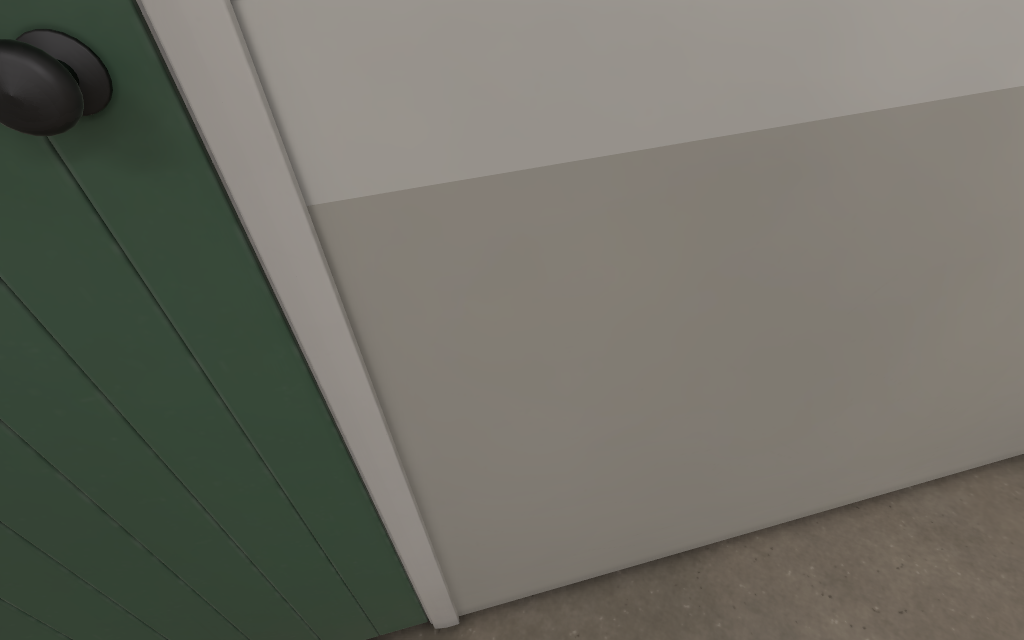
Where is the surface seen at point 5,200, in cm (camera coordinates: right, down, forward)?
(-38.7, -9.1, 36.9)

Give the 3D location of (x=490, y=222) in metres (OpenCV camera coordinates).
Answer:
(-0.021, -0.095, 0.471)

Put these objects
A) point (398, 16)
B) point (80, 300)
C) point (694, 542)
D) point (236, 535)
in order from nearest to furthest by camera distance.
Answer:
point (398, 16), point (80, 300), point (236, 535), point (694, 542)

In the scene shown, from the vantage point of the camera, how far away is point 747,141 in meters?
0.48

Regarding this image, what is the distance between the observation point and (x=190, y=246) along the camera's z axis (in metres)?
0.42

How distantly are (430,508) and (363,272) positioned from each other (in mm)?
424

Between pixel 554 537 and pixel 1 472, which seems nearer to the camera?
pixel 1 472

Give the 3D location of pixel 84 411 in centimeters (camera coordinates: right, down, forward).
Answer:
(-43.9, 9.4, 49.6)

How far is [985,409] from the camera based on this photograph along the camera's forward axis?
38.19 inches

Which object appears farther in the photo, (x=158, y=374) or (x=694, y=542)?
(x=694, y=542)

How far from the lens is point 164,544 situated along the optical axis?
0.65 m

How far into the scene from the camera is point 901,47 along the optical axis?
0.46 metres

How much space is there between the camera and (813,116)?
0.48 meters

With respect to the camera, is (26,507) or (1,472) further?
(26,507)

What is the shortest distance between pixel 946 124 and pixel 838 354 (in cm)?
34.1

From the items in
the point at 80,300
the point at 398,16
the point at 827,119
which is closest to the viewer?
the point at 398,16

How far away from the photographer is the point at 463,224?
0.47 metres

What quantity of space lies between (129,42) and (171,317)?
0.23 metres

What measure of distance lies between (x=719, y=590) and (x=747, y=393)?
0.50 metres

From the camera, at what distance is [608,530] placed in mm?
909

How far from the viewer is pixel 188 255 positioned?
425 millimetres

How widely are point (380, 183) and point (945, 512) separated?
4.476ft

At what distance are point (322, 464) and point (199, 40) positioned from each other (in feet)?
1.58
